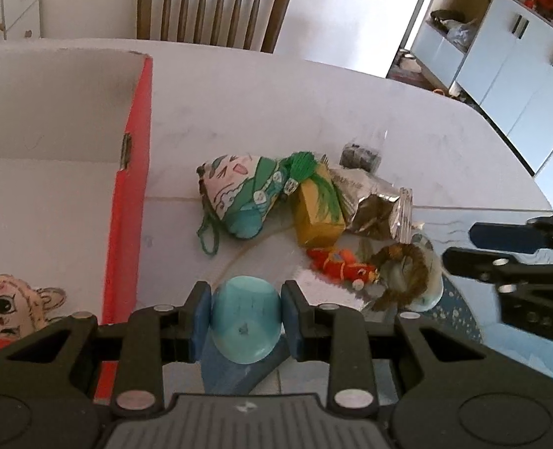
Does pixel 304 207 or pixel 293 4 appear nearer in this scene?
pixel 304 207

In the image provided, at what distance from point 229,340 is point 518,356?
0.979 feet

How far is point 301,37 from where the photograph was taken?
1.156 meters

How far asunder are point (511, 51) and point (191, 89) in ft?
7.553

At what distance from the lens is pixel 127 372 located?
0.067 m

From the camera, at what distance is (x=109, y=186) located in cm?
28.0

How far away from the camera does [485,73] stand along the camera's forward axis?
2.053 meters

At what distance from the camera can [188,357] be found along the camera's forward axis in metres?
0.098

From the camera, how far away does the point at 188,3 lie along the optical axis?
36.13 inches

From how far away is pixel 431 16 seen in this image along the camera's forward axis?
2491 millimetres

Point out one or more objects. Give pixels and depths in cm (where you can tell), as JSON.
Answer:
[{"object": "red box", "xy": [127, 227]}, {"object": "light-blue cup", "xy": [246, 325], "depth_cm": 13.7}, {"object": "counter", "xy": [274, 104], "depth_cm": 42.4}]

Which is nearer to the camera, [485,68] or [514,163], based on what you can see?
[514,163]

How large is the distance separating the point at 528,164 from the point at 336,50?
148.2 centimetres

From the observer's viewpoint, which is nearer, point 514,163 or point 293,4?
point 514,163

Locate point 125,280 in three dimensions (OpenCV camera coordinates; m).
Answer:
(-0.074, 0.028, 0.172)

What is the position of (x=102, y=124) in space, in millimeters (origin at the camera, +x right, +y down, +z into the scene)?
(-137, -78, 264)

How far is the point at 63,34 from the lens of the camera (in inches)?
36.12

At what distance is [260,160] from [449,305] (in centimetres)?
20.7
